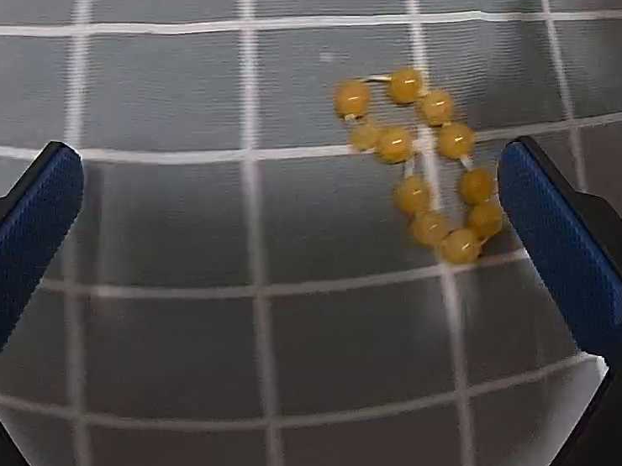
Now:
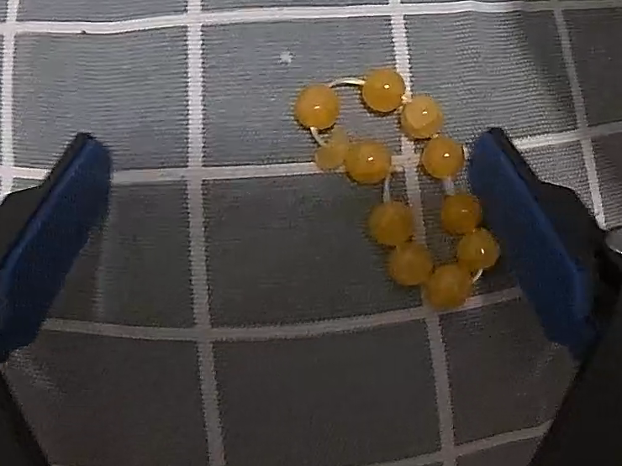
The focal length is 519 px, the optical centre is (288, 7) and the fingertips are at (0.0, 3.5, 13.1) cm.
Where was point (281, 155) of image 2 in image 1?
[323, 139]
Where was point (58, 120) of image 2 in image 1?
[127, 111]
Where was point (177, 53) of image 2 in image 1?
[233, 53]
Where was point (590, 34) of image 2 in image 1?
[577, 41]
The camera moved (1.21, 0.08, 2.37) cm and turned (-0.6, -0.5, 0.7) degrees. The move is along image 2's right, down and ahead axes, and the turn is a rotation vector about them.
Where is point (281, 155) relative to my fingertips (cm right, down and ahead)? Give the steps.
In image 1: (323, 139)
Lens distortion: small
With the camera's turn undone = (323, 139) rotated by (0.6, 0.5, -0.7) degrees = (329, 133)
Disparity in x = 329 - 281 = 48 px
Pixels from centre = 329 - 288 = 41 px
Depth = (focal length * move right - pixels from centre * move ahead) / disparity = (519 * 1.21 - 41 * 2.37) / 48 = (627.99 - 97.17) / 48 = 530.82 / 48 = 11.1 cm
Right of the camera = (x - centre x) * depth / focal length = (281 - 288) * 11.1 / 519 = -0.1 cm
Down from the camera = (y - centre y) * depth / focal length = (155 - 7) * 11.1 / 519 = 3.2 cm
From the fingertips = (right, down, depth) - fingertips = (-0.1, 3.2, 11.1) - (0.0, 3.5, 13.1) = (-0.1, -0.3, -2.0) cm
If I closed now, would that point be between the fingertips? yes
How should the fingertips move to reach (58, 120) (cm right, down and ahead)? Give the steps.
In image 1: (127, 111)
Lens distortion: too large to triangulate
Estimated depth: about 11.1 cm
Right of the camera: about -5.4 cm
Down from the camera: about 2.7 cm
From the fingertips = (right, down, depth) - fingertips = (-5.4, 2.7, 11.1) - (0.0, 3.5, 13.1) = (-5.4, -0.8, -2.0) cm
If I closed now, would that point be between the fingertips? no
